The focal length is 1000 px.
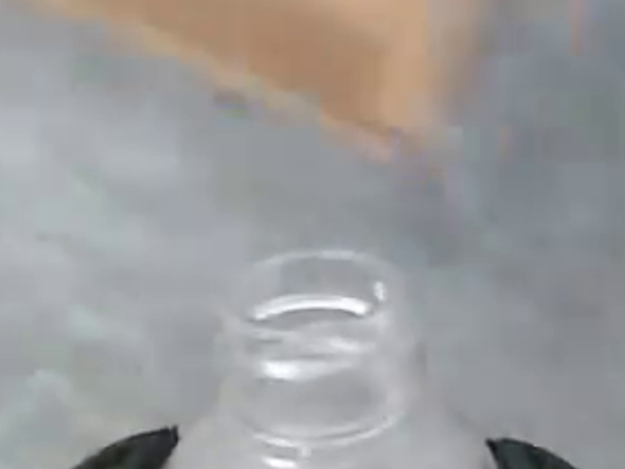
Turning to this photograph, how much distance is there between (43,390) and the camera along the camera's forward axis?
0.786ft

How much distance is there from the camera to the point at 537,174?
245mm

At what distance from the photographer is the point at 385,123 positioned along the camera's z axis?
243mm

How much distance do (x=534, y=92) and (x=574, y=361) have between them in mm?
69

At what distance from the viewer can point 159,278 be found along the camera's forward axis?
24.0 cm

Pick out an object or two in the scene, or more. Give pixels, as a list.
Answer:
- clear bottle (316, 438)

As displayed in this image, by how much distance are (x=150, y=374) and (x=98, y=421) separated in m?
0.017

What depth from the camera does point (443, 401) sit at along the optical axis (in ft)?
0.817

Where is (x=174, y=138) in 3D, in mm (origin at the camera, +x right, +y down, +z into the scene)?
(-32, -22, 237)

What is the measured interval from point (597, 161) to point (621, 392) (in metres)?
0.060

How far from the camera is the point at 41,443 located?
24.0cm

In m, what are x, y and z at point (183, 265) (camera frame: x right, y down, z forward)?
(-0.030, 0.007, 0.240)

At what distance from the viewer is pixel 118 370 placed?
241 millimetres

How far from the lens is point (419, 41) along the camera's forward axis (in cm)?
24.4

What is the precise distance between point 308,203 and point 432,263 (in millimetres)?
34
